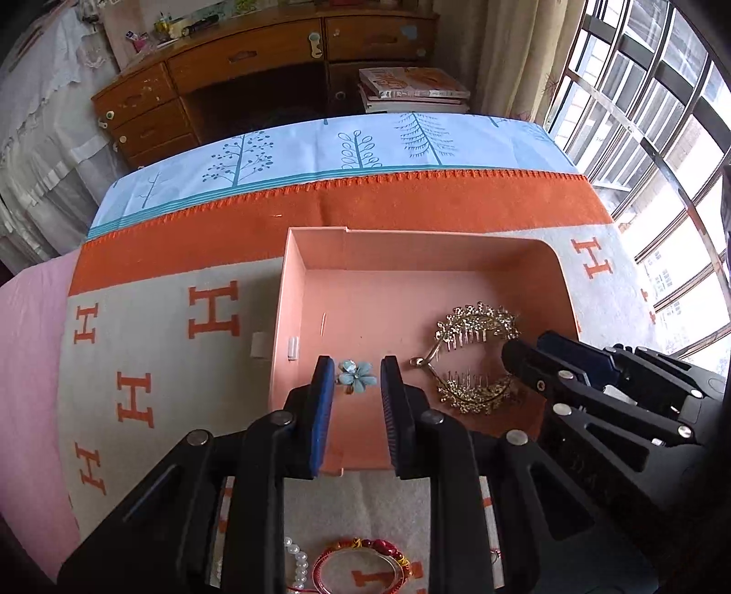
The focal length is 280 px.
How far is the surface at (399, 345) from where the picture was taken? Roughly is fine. Approximately 18 cm.
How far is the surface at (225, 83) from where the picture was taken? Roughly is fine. Approximately 69 cm.
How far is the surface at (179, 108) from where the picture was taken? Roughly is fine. Approximately 68 cm.
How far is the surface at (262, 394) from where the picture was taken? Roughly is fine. Approximately 17 cm.
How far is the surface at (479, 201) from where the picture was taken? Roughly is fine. Approximately 24 cm.
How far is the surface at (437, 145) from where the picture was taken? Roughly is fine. Approximately 27 cm.
